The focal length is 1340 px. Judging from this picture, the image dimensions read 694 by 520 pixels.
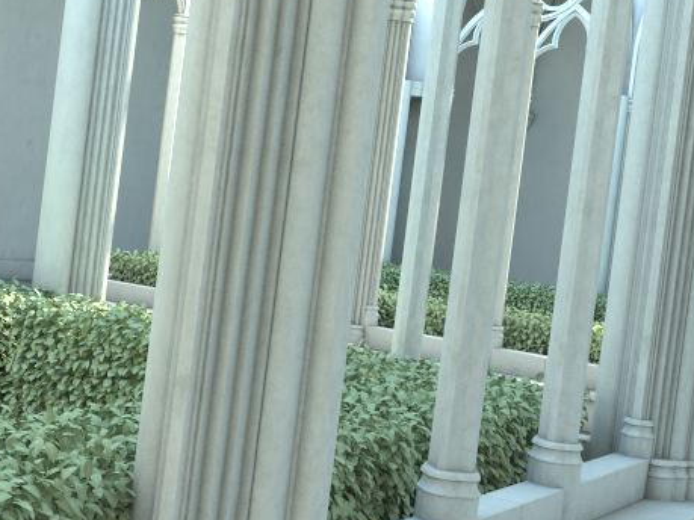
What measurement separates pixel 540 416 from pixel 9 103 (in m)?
15.7

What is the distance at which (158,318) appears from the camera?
4.14 metres

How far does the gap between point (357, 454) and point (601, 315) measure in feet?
51.4

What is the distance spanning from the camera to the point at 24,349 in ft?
29.9

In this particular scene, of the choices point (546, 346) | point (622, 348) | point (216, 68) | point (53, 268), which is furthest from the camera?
point (546, 346)

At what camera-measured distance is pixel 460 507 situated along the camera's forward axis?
5517mm

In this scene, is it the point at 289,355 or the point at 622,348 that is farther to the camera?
the point at 622,348

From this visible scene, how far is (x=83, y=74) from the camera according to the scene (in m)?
10.0

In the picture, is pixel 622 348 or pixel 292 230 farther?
pixel 622 348

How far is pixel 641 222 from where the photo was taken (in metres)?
8.09

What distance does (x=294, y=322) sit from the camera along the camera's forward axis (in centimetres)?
391

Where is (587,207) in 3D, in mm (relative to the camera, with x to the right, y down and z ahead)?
(1163, -256, 6621)

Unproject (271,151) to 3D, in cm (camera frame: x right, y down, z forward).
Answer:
(-22, -31, 385)

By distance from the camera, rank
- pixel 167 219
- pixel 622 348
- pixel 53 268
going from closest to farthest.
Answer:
1. pixel 167 219
2. pixel 622 348
3. pixel 53 268

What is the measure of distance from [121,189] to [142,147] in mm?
926

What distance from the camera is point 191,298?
12.5 ft

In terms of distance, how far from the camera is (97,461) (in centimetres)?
448

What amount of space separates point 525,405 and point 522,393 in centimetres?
26

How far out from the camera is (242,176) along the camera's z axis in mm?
3838

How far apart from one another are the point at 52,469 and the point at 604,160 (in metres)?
3.52

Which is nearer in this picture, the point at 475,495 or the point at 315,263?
the point at 315,263

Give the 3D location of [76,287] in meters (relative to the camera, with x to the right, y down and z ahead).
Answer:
(-2.08, 0.22, 10.19)

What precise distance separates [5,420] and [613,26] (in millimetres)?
4973
